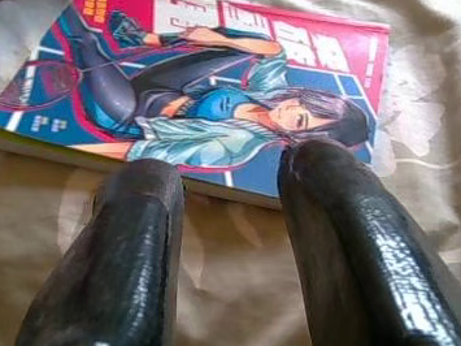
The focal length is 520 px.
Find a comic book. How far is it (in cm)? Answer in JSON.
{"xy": [200, 85], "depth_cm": 30.6}
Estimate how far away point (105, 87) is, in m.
0.303
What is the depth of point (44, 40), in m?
0.329
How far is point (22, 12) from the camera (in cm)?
36.9
